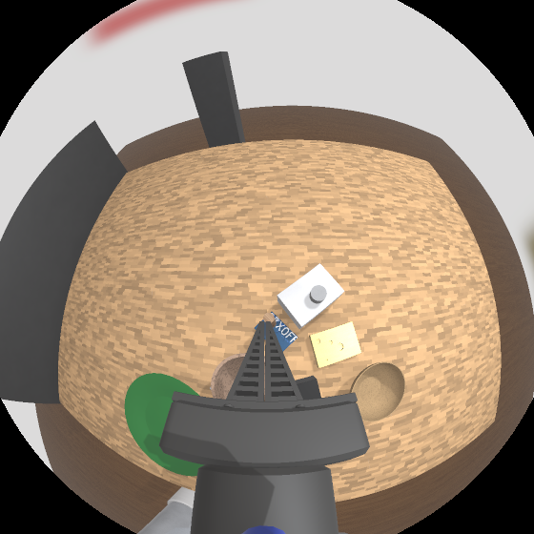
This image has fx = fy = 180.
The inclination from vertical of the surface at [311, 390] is 90 deg.
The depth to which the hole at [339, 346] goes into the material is 0.4 centimetres.
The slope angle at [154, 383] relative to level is 19 deg.
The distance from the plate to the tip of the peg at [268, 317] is 6.3 centimetres.
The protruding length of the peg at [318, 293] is 1.6 centimetres.
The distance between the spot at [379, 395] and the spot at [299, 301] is 23.9 centimetres.
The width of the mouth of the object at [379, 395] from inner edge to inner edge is 10.2 centimetres.
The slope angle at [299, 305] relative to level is 0 deg.
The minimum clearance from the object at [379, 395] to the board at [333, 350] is 2.9 centimetres.
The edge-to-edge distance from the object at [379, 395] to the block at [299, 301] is 12.3 centimetres.
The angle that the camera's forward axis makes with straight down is 26 deg.
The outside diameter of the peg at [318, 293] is 2.6 centimetres.
